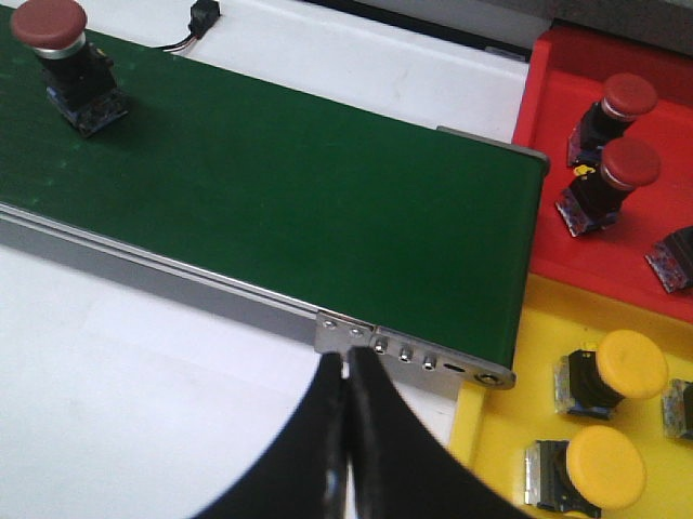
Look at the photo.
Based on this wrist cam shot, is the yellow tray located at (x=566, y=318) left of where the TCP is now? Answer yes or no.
no
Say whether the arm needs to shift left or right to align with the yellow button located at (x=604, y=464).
right
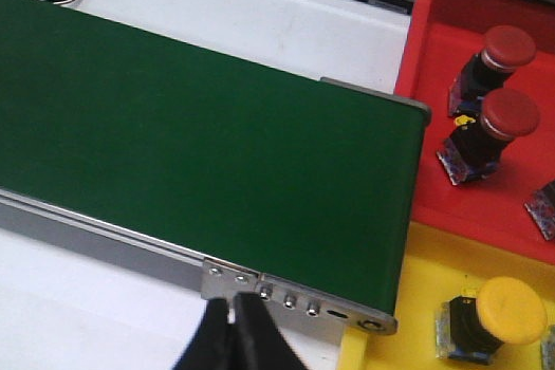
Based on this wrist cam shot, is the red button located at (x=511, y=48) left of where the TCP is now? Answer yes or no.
no
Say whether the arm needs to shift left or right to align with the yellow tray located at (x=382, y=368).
right
